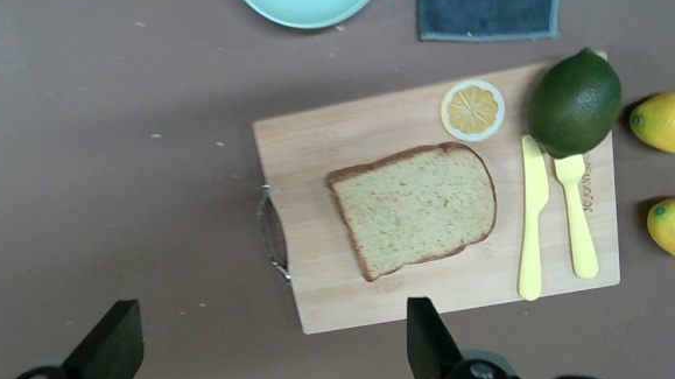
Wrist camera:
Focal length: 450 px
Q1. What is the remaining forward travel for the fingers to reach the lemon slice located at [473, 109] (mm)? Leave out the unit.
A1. 262

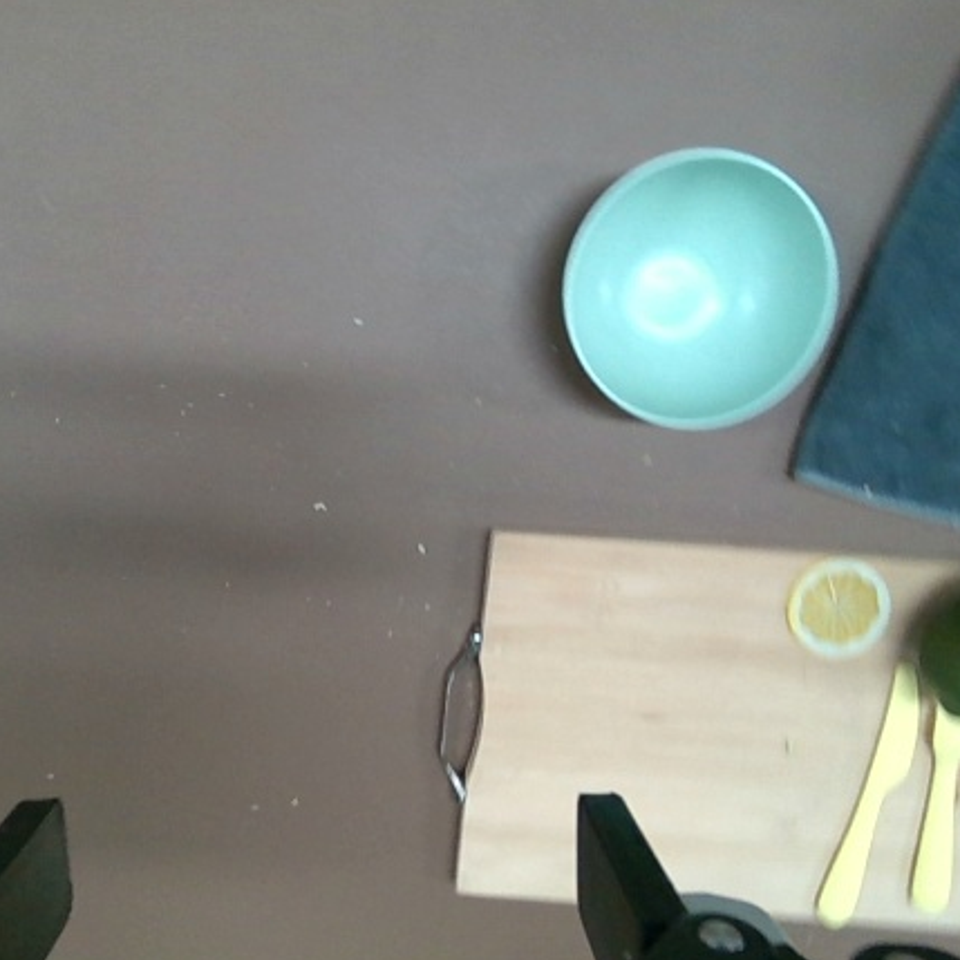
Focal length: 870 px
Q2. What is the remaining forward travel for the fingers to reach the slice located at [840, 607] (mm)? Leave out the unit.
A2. 330

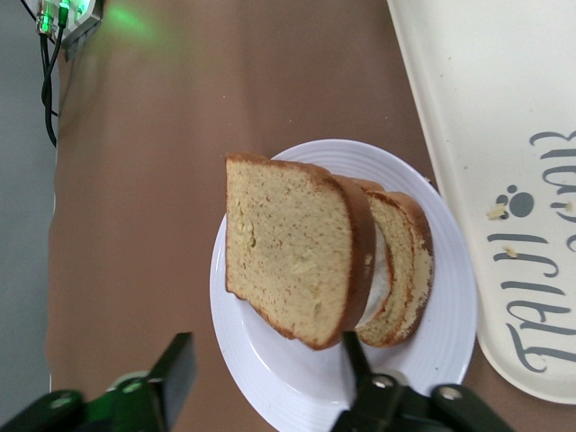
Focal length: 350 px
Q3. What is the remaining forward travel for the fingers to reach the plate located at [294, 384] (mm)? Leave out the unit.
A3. 92

